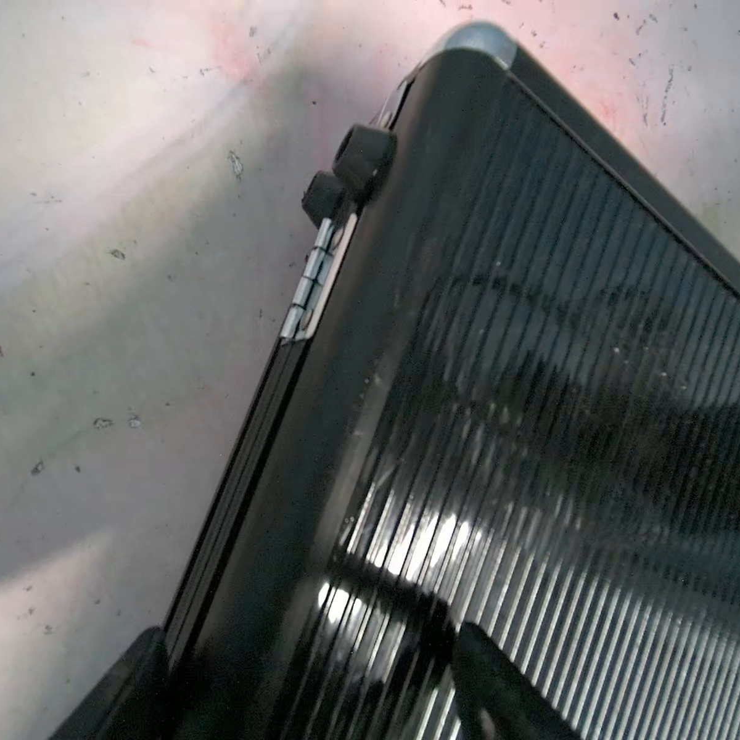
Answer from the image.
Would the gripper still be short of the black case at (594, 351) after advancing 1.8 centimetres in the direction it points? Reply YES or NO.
YES.

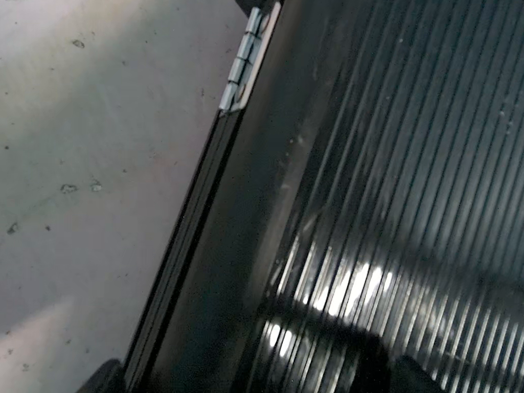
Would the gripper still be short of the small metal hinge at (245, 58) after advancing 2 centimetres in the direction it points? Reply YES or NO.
YES.

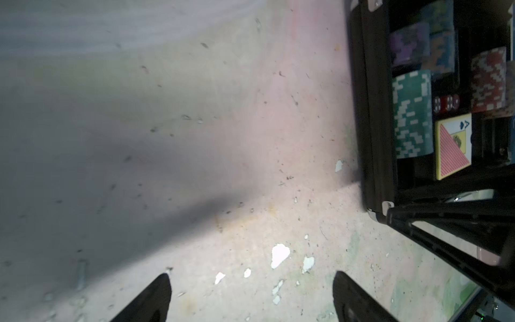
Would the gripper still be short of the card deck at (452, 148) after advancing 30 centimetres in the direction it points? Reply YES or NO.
NO.

